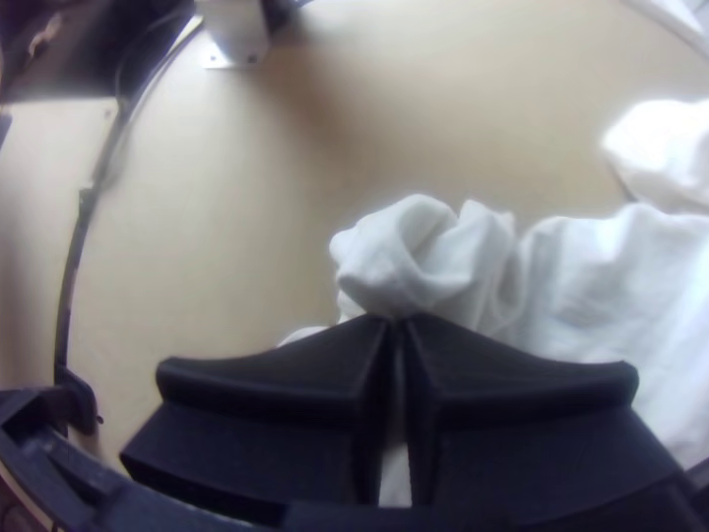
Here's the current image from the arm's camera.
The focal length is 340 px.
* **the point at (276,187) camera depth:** 20.6 centimeters
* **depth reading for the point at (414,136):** 21.0 centimeters
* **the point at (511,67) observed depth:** 22.0 centimeters
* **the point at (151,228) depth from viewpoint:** 20.4 centimeters
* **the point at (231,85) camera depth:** 22.1 centimeters
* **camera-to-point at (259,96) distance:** 21.8 centimeters
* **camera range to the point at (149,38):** 22.5 centimeters
